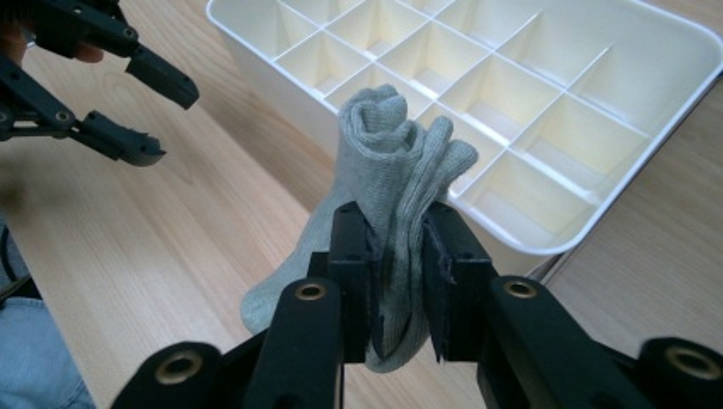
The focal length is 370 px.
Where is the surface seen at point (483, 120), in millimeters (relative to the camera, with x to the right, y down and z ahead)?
(97, -68, 292)

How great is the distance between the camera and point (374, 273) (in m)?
0.088

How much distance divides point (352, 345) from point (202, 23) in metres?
0.409

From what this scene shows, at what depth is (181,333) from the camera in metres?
0.236

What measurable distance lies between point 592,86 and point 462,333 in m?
0.289

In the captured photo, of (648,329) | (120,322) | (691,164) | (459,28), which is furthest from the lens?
(459,28)

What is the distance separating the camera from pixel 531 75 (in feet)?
0.827

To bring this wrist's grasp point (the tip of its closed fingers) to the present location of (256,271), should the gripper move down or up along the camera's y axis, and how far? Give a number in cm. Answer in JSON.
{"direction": "down", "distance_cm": 3.7}

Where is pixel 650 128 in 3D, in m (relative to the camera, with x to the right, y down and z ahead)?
(0.205, -0.054, 0.259)

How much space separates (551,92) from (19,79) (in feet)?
0.980

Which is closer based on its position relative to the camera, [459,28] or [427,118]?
[427,118]

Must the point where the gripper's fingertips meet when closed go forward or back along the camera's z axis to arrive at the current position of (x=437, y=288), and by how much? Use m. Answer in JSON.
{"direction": "back", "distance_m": 0.032}

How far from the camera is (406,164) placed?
0.298ft

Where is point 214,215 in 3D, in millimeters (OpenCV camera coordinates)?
(-109, 7, 275)

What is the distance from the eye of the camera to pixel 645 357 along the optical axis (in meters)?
0.057

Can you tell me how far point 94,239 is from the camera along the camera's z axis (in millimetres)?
273

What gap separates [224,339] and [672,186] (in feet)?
1.052

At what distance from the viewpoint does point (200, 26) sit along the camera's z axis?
0.379m

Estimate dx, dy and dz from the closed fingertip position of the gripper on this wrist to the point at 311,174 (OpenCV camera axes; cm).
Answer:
(-4.6, -3.2, 17.2)

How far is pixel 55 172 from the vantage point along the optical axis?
305 millimetres

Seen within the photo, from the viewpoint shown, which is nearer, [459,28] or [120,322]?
[120,322]

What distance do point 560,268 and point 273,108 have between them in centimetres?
24.3

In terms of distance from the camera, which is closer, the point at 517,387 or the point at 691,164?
the point at 517,387

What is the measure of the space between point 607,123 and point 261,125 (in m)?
0.252

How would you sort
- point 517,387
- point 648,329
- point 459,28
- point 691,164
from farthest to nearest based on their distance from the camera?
point 459,28 → point 691,164 → point 648,329 → point 517,387

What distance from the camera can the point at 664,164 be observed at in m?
0.265

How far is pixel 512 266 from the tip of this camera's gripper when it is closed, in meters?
0.105
